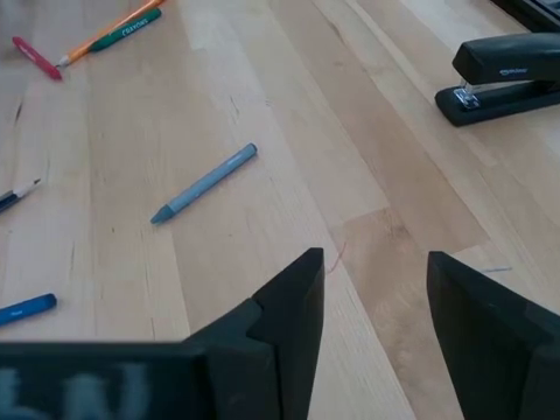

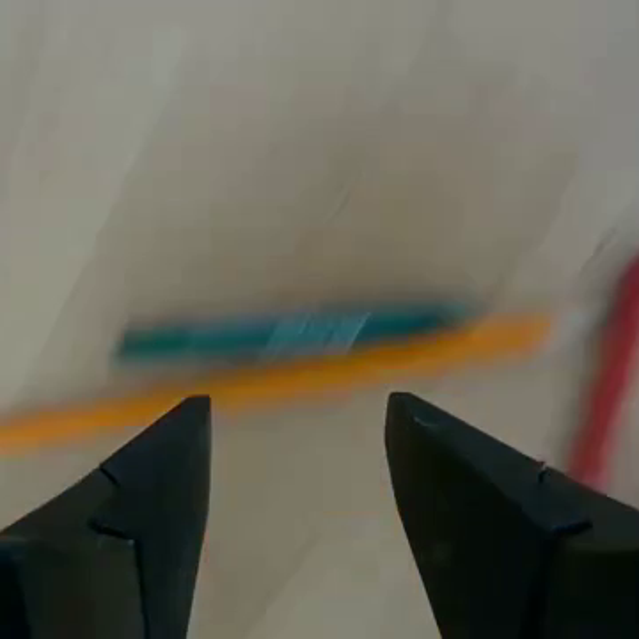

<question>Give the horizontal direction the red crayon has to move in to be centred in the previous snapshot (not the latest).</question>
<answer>Right</answer>
